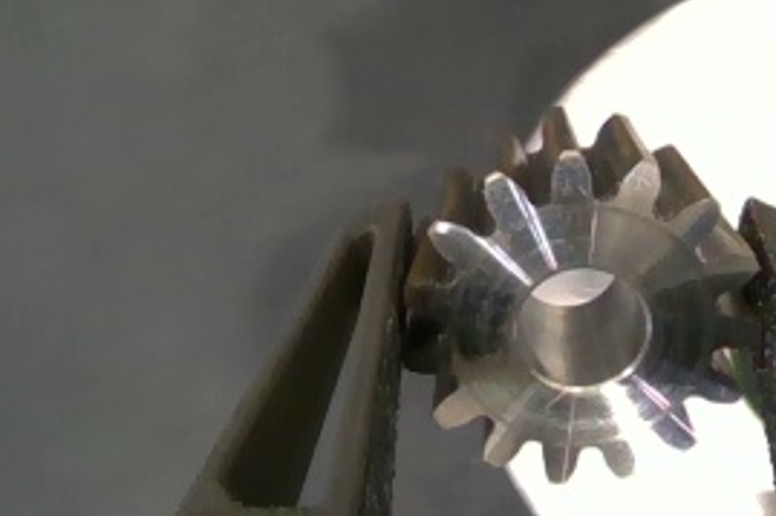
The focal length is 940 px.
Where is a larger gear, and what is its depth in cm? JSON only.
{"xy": [587, 321], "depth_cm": 11.1}
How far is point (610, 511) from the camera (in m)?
0.194
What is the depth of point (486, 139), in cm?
18.2
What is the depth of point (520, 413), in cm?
11.4
